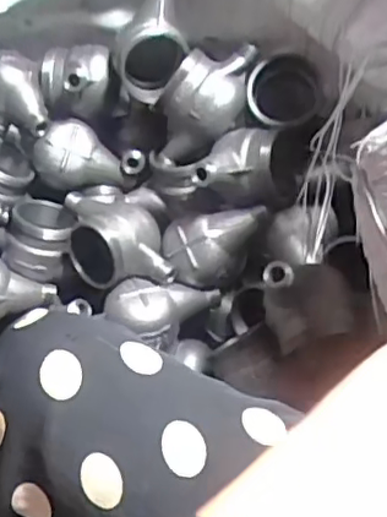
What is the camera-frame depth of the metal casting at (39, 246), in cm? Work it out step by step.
Edges: (49, 201), (29, 278)
True size across the view ≈ 9.5 cm
Size in pixels = √((49 − 29)² + (278 − 201)²) = 80 px
Focal length ≈ 700 px
Distance from the camera = focal length × true size / size in pixels = 700 × 9.5 / 80 = 83.1 cm
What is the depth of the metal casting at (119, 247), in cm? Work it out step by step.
Edges: (68, 241), (161, 241)
True size across the view ≈ 10.5 cm
Size in pixels = 161 − 68 = 93 px
Distance from the camera = focal length × true size / size in pixels = 700 × 10.5 / 93 = 79.0 cm
